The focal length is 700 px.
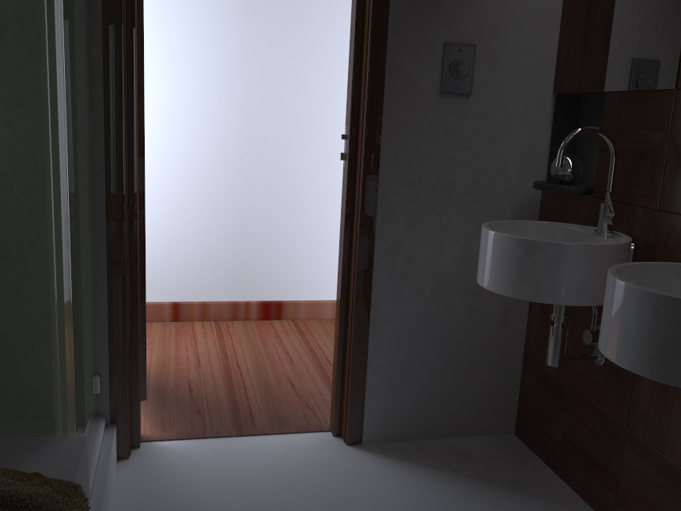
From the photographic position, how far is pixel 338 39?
12.4ft

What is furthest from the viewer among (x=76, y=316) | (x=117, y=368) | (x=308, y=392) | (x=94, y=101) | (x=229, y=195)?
(x=229, y=195)

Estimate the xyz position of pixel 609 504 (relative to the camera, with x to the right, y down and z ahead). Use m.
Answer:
(0.81, 0.75, 2.08)

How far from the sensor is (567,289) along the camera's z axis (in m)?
1.83

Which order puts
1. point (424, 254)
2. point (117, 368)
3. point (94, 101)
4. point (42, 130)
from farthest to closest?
point (424, 254) > point (117, 368) > point (94, 101) > point (42, 130)

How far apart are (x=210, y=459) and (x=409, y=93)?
4.57 feet

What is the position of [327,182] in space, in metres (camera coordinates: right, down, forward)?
(-0.07, -0.41, 3.93)

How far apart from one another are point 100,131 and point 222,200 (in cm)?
170

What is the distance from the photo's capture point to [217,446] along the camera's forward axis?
2459mm

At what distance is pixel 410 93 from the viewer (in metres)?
2.31

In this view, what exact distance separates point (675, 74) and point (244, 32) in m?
2.40

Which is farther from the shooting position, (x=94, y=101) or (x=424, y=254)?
(x=424, y=254)

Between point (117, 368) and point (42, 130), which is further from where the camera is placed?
point (117, 368)

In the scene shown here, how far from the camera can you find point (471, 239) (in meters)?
2.47

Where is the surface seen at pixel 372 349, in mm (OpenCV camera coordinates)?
(114, 331, 2465)

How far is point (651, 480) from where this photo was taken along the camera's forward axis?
190 cm

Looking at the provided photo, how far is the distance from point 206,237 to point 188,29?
42.5 inches

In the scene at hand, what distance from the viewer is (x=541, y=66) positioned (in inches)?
94.4

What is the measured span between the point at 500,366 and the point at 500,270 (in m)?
0.79

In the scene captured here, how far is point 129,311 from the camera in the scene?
2.30 metres

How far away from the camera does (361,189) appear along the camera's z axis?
2339 mm

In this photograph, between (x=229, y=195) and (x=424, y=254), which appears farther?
(x=229, y=195)

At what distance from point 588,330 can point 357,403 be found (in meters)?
0.85
